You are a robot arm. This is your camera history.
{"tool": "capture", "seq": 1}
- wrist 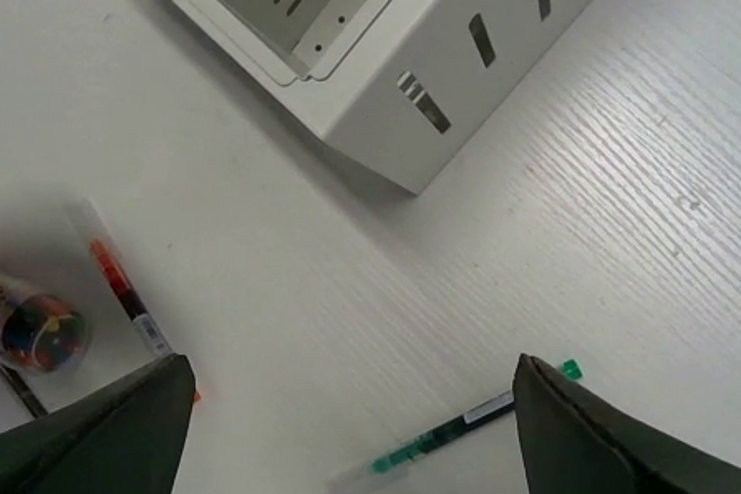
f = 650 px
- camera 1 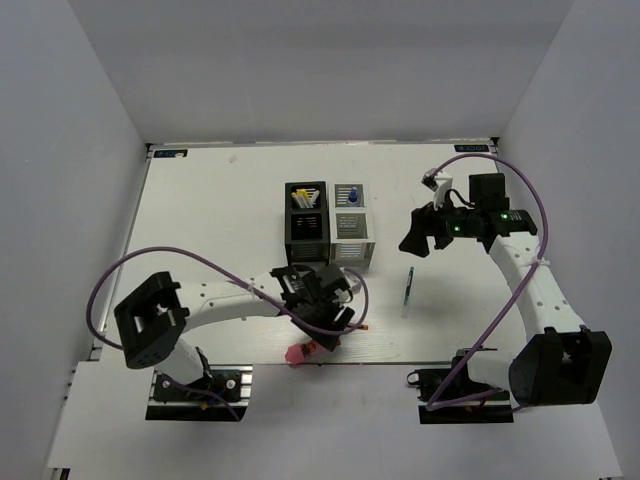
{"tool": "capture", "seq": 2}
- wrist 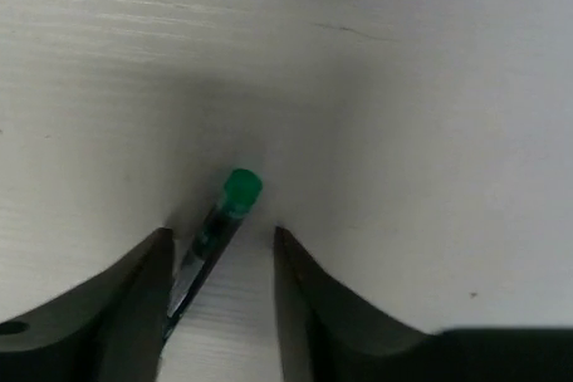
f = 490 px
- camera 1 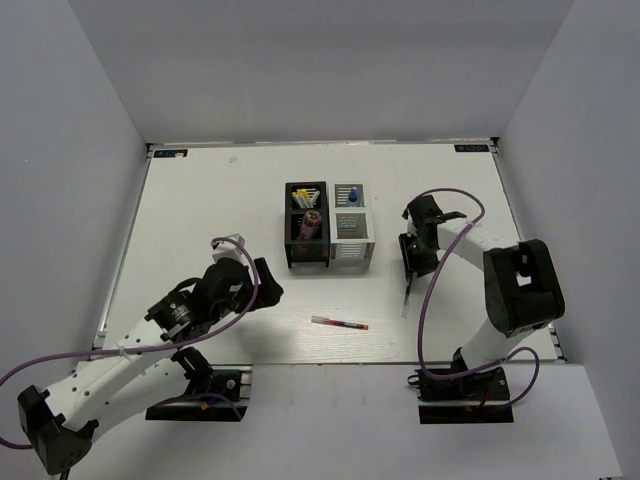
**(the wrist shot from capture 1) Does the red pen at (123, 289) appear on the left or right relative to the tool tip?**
Confirmed: left.

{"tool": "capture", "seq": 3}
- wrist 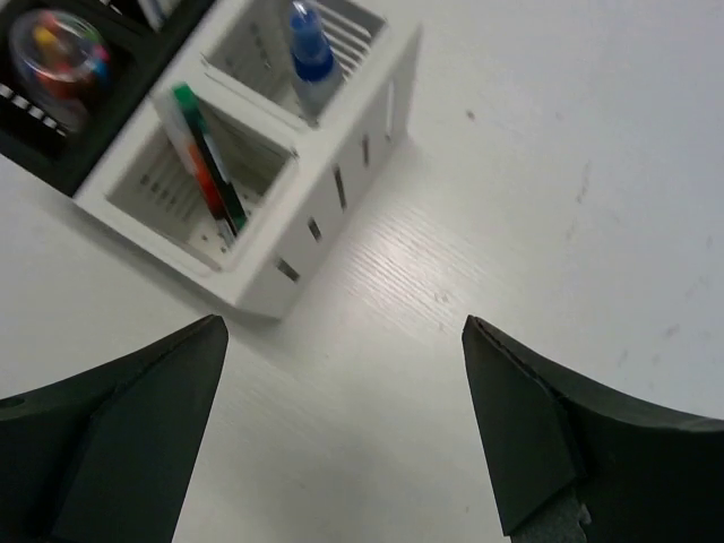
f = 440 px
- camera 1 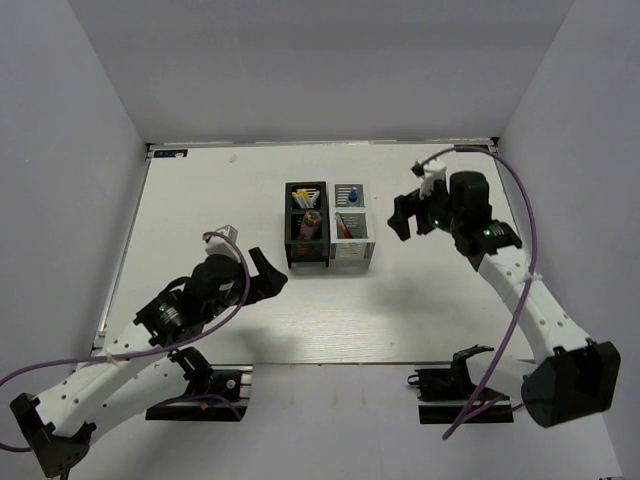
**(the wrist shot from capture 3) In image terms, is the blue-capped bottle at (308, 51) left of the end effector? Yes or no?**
yes

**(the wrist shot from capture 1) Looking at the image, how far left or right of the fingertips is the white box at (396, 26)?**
My estimate is 1.1 cm to the right.

